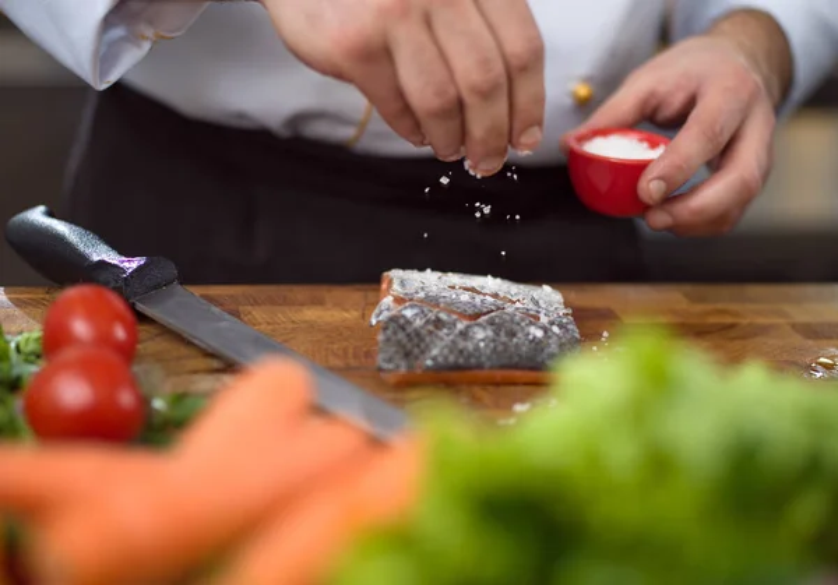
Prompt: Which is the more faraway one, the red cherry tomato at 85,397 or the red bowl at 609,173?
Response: Of the red cherry tomato at 85,397 and the red bowl at 609,173, the more remote from the camera is the red bowl.

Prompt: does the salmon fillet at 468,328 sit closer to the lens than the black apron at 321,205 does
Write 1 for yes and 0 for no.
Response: 1

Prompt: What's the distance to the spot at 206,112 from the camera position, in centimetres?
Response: The camera is separated from the spot at 206,112 by 86.9 cm.

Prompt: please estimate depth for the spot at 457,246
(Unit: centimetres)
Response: The distance between the camera and the spot at 457,246 comes out to 87.9 cm.

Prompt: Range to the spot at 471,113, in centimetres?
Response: The range from the camera to the spot at 471,113 is 70.5 cm.

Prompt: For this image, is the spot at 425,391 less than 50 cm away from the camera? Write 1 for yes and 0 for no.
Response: 0

